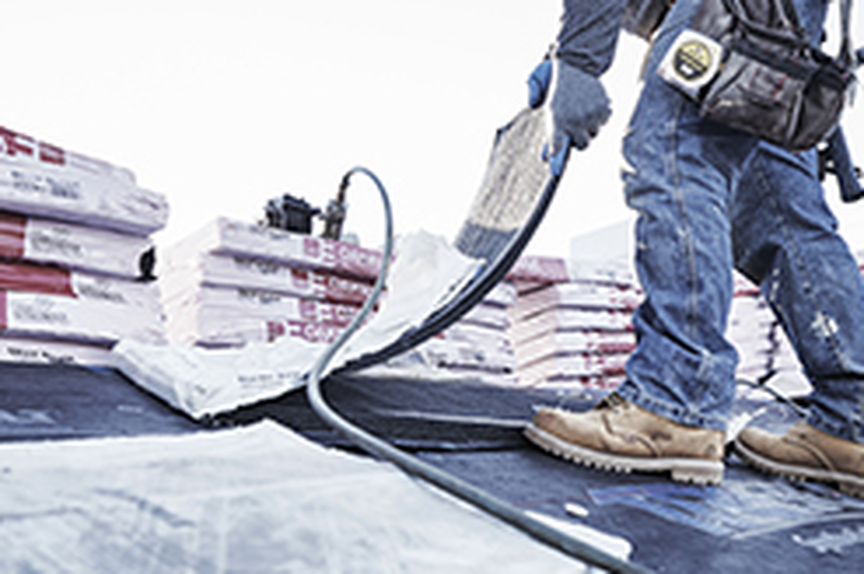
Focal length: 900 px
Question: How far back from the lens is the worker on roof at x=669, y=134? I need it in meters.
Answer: 1.575 m.

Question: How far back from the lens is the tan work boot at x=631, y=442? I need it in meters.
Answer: 1.462 m.

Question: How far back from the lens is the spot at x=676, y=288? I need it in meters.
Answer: 1.512 m.

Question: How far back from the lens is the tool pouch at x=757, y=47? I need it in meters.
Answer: 1.497 m.

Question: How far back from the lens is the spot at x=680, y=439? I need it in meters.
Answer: 1.466 m.

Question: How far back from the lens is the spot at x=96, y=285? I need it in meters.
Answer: 2.346 m.

